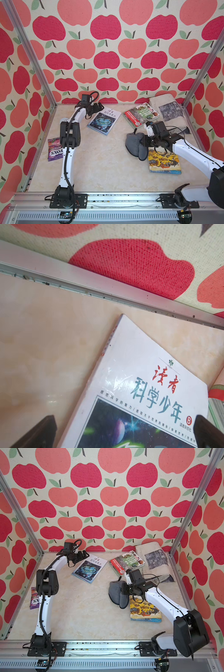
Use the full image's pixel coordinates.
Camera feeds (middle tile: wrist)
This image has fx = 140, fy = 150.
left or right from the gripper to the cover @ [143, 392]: right
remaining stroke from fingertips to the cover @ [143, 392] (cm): 6
